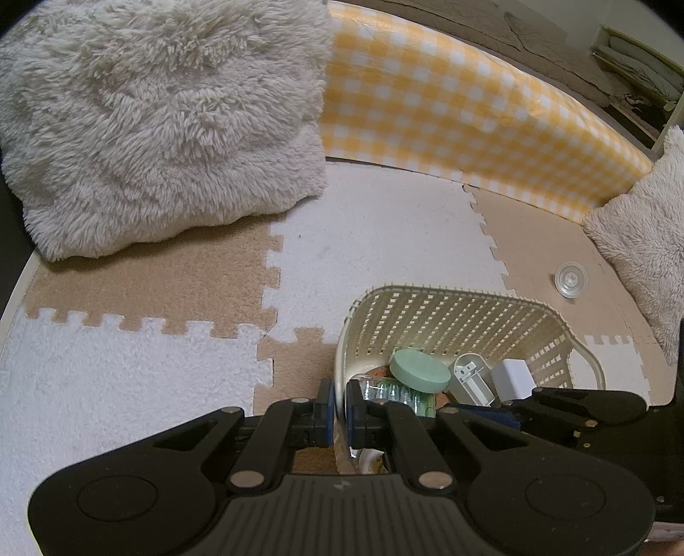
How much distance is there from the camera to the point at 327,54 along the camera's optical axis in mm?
249

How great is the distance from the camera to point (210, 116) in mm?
207

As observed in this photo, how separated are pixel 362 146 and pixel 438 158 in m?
0.121

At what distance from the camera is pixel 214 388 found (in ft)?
0.776

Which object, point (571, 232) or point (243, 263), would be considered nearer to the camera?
point (243, 263)

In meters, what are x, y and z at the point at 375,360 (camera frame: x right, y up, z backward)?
(0.030, -0.042, -0.266)

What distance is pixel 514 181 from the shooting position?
1.541 feet

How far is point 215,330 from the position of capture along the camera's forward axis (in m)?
0.264

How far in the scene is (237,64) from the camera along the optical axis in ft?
0.644

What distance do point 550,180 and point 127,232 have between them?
641mm

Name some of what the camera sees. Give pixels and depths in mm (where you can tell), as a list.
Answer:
- yellow checked bumper (449, 107): 346 mm
- clear round cap (571, 280)
- fluffy cream pillow (163, 120): 194 mm
- cream lattice basket (449, 317): 231 mm

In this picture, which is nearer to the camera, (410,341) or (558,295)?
(410,341)

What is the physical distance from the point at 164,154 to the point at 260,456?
25.5 cm

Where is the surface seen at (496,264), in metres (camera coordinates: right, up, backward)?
(0.206, 0.062, -0.383)

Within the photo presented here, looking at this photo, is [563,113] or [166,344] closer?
[166,344]

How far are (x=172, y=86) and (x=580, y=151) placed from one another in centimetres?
57.2

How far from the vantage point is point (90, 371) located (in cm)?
21.5

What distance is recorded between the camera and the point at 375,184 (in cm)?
42.0
